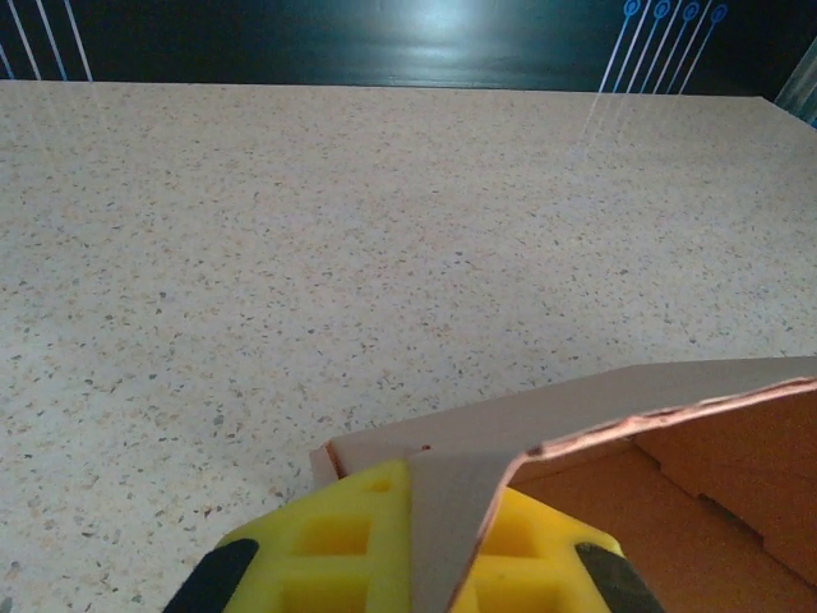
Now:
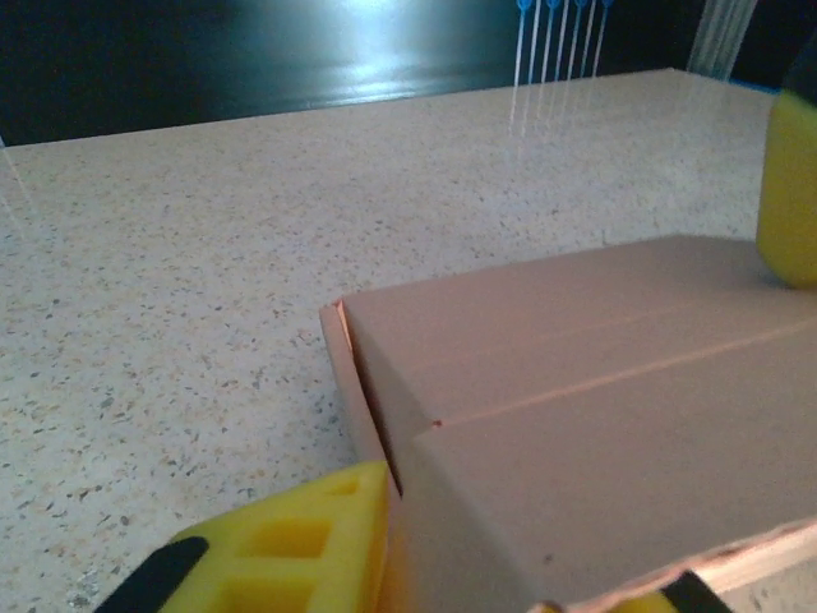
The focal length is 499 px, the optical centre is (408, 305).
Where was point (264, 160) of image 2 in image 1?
[348, 149]
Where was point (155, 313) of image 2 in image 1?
[254, 327]
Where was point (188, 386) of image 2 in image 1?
[288, 416]
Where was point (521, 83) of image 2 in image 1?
[606, 91]
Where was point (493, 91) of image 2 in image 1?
[577, 95]
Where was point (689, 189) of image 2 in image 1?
[755, 267]
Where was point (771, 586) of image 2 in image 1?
out of view
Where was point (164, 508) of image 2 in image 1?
hidden
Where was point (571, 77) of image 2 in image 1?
[657, 91]
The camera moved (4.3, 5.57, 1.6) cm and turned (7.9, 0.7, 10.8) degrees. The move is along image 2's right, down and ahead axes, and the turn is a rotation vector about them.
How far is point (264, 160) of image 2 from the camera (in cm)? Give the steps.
Same point in image 1: (348, 149)
Lens distortion: small
Without the rotation = (348, 149) rotated by (-7.9, -0.7, -10.8) degrees = (323, 235)
Shift in y = 235 - 160 = 75 px
Pixels from centre = 235 - 305 = -70 px
Depth = (focal length · move down - pixels from centre · move ahead) / shift = (499 · 5.57 - (-70) · 1.6) / 75 = (2779.43 - (-112)) / 75 = 2891.43 / 75 = 38.6 cm
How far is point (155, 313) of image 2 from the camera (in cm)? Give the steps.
Same point in image 1: (254, 327)
Lens distortion: small
Without the rotation = (254, 327) rotated by (-7.9, -0.7, -10.8) degrees = (258, 427)
Shift in y = 427 - 313 = 114 px
Pixels from centre = 427 - 305 = 122 px
Depth = (focal length · move down - pixels from centre · move ahead) / shift = (499 · 5.57 - 122 · 1.6) / 114 = (2779.43 - 195.2) / 114 = 2584.23 / 114 = 22.7 cm
